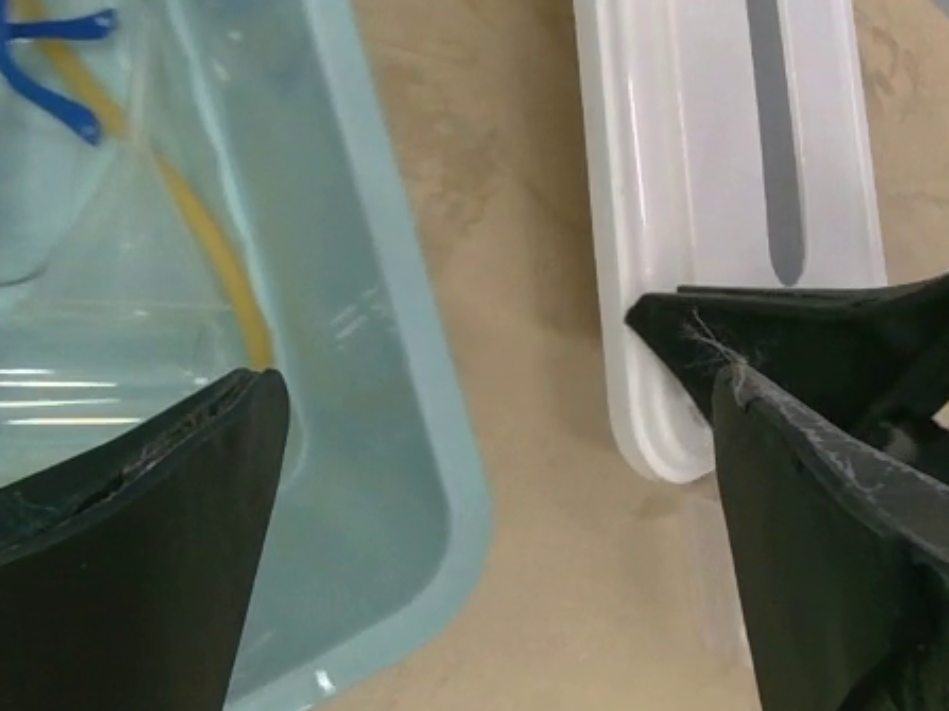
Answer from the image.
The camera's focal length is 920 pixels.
Operator: Tell the distance of the fingers tips to the teal bin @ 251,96. Reply in plain English.
Robot: The fingertips are 17.5 centimetres from the teal bin.
Operator: Tell the distance of the fingers tips to the white lid @ 720,71. Reply in plain English.
Robot: The fingertips are 23.0 centimetres from the white lid @ 720,71.
